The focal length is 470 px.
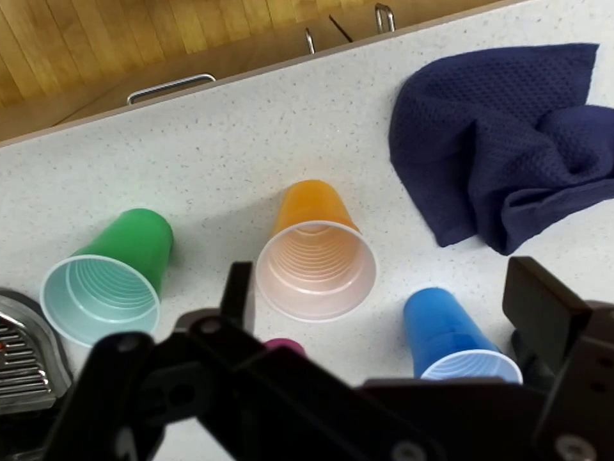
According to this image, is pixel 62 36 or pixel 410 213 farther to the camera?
pixel 62 36

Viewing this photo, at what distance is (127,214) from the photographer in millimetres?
435

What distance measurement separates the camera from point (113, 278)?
400 millimetres

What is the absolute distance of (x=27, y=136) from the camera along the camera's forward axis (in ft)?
1.365

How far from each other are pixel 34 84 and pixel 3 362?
964 millimetres

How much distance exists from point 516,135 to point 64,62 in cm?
116.4

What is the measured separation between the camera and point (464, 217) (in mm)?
455

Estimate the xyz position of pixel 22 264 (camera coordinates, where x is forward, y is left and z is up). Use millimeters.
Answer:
(472, 292, -35)

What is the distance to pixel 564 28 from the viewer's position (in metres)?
0.382

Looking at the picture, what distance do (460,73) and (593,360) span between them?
0.338 m

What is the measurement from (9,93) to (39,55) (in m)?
0.137

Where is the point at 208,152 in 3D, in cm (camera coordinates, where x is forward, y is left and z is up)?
(42.4, 9.0, 7.1)

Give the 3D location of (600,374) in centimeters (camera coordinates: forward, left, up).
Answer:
(9.0, -5.5, -2.7)

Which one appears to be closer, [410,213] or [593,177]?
[593,177]

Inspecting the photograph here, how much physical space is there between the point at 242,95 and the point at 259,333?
0.261 meters

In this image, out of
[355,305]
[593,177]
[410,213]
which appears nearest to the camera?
[355,305]

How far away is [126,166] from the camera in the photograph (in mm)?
428

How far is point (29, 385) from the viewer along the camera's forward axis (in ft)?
1.625

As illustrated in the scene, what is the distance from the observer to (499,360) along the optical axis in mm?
402

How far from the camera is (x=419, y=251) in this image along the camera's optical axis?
0.480 metres

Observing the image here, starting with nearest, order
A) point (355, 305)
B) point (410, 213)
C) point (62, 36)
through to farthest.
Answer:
point (355, 305), point (410, 213), point (62, 36)

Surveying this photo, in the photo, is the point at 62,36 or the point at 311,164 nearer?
the point at 311,164

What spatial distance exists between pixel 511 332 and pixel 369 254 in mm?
278
